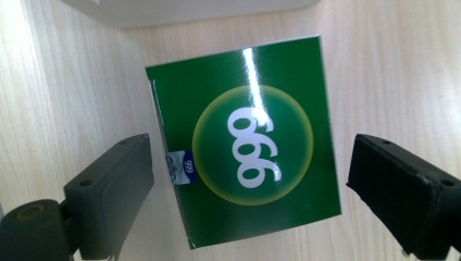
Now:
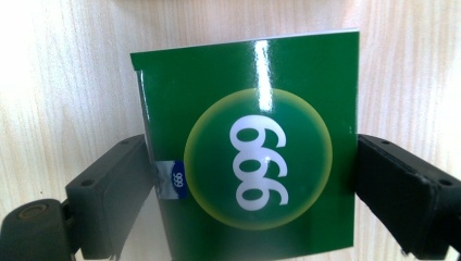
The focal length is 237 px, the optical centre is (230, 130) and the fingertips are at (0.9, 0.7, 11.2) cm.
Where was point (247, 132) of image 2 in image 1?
[241, 121]
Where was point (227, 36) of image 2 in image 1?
[218, 50]
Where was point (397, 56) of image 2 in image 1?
[365, 57]
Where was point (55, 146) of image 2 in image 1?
[73, 160]
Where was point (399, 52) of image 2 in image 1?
[367, 54]
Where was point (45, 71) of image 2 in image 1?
[63, 96]
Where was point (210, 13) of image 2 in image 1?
[202, 35]
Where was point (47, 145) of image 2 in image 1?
[65, 160]
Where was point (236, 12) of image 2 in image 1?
[224, 32]
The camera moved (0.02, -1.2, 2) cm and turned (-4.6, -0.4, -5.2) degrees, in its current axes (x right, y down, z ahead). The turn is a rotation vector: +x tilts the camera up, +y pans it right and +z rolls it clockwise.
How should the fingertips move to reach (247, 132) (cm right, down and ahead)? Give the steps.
In image 1: (241, 121)
Lens distortion: small
Corrected for the turn = (241, 121) rotated by (4.6, 0.4, 5.2) degrees = (244, 103)
Parallax in y = 103 - 132 = -29 px
Pixels from centre = 103 - 130 = -27 px
Depth = (focal length · move down - pixels from centre · move ahead) / parallax = (237 · (-1.2) - (-27) · 2) / (-29) = (-284.4 - (-54)) / (-29) = -230.4 / (-29) = 7.9 cm
Right of the camera = (x - centre x) · depth / focal length = (247 - 230) · 7.9 / 237 = 0.6 cm
Down from the camera = (y - centre y) · depth / focal length = (132 - 130) · 7.9 / 237 = 0.1 cm
Offset = (right, down, depth) - fingertips = (0.6, 0.1, 7.9) - (0.9, 0.7, 11.2) = (-0.3, -0.6, -3.3) cm
If I closed now, would that point be between the fingertips? maybe
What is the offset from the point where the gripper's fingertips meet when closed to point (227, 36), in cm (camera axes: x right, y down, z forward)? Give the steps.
In image 1: (218, 50)
Lens distortion: small
Corrected for the turn = (218, 50) rotated by (4.6, 0.4, 5.2) degrees = (228, 27)
Parallax in y = 27 - 36 = -9 px, too small to triangulate
Depth by eye ≈ 15.0 cm
Right of the camera = (x - centre x) · depth / focal length = (227 - 230) · 15.0 / 237 = -0.2 cm
Down from the camera = (y - centre y) · depth / focal length = (36 - 130) · 15.0 / 237 = -5.9 cm
Offset = (right, down, depth) - fingertips = (-0.2, -5.9, 15.0) - (0.9, 0.7, 11.2) = (-1.1, -6.6, 3.8) cm
If I closed now, would that point be between the fingertips? no
